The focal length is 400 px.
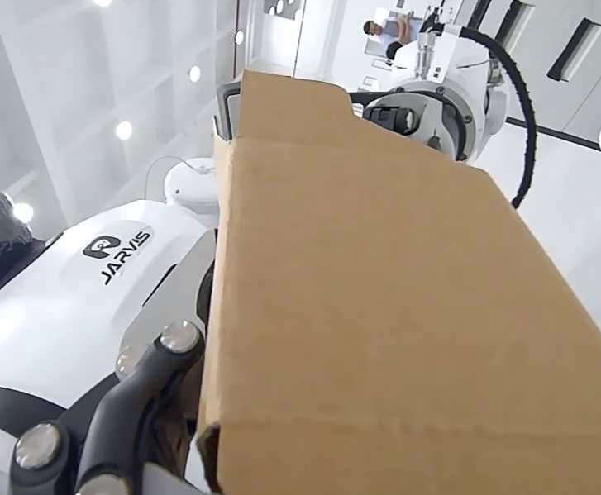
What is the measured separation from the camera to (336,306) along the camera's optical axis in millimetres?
79

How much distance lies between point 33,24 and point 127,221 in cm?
390.0

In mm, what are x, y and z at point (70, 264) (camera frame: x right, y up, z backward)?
(-209, -15, -344)

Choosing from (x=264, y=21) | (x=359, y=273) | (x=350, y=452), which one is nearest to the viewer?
(x=350, y=452)

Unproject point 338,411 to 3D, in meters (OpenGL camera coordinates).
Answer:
(0.006, -0.026, -0.066)

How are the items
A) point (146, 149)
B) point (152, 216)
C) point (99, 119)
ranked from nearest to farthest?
point (152, 216) < point (99, 119) < point (146, 149)

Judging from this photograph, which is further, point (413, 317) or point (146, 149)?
point (146, 149)

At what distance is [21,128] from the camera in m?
3.117

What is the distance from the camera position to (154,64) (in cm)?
449.3

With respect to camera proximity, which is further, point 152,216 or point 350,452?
point 152,216

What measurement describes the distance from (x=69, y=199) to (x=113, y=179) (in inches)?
26.76

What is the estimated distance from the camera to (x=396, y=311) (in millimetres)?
80

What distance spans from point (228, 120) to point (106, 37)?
177.73 inches

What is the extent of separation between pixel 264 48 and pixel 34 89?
4.070m

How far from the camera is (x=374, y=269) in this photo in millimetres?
87

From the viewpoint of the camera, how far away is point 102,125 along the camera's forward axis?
4.017 meters

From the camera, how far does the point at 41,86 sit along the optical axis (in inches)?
130.55

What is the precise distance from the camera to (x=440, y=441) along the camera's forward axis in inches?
2.54

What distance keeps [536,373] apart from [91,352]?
1.052 feet

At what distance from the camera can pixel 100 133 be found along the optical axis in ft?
13.248

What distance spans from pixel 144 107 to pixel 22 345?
4839 mm

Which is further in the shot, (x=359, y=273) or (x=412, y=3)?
(x=412, y=3)

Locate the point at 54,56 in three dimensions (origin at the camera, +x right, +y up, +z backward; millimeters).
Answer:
(-2242, 1736, -3342)
